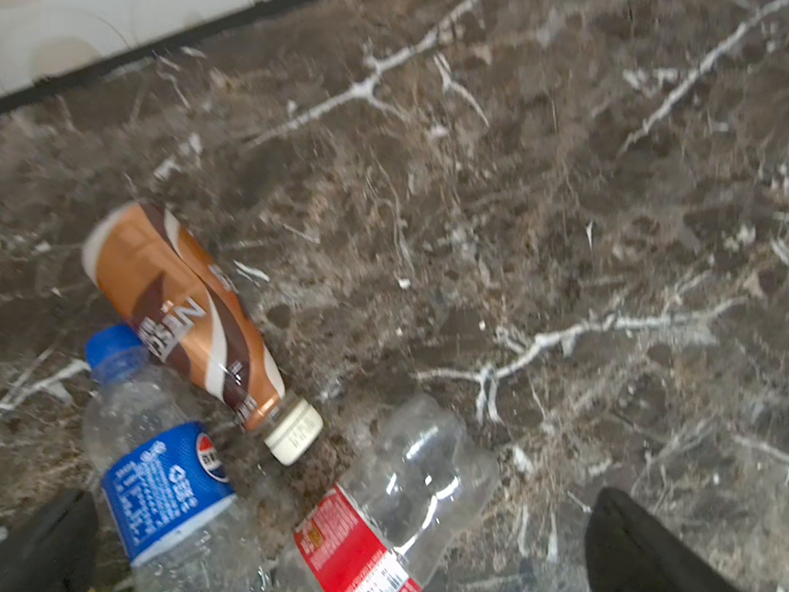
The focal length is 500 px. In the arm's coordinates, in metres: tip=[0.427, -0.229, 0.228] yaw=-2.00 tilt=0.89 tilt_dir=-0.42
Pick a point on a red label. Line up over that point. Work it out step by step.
Red label: pixel (367, 542)
Going straight down, the gripper lands at: (339, 494)
Offset right in the picture ~ 0.013 m
Offset up in the picture ~ -0.018 m
Picture right, in the arm's axes = (cos(yaw), sin(yaw)) = (cos(-2.00), sin(-2.00)) = (-0.416, -0.909)
Picture up, in the arm's axes = (-sin(yaw), cos(yaw)) = (0.909, -0.416)
Move = offset right * picture right + offset up * picture up = 0.013 * (-0.416, -0.909) + (-0.018) * (0.909, -0.416) = (-0.022, -0.004) m
Goal = tip + move = (0.427, -0.229) + (-0.022, -0.004) = (0.405, -0.233) m
Distance to move = sqrt((-0.022)**2 + (-0.004)**2) = 0.022 m
Lined up before the move (within 0.02 m)? 0.022 >= 0.02, so no
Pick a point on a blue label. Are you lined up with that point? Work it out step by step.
Blue label: pixel (167, 500)
Going straight down, the gripper lands at: (339, 494)
Offset right in the picture ~ -0.083 m
Offset up in the picture ~ -0.002 m
Picture right, in the arm's axes = (cos(yaw), sin(yaw)) = (cos(-2.00), sin(-2.00)) = (-0.416, -0.909)
Picture up, in the arm's axes = (-sin(yaw), cos(yaw)) = (0.909, -0.416)
Move = offset right * picture right + offset up * picture up = -0.083 * (-0.416, -0.909) + (-0.002) * (0.909, -0.416) = (0.033, 0.076) m
Goal = tip + move = (0.427, -0.229) + (0.033, 0.076) = (0.460, -0.153) m
Distance to move = sqrt(0.033**2 + 0.076**2) = 0.083 m
Lined up (within 0.02 m)? 0.083 >= 0.02, so no
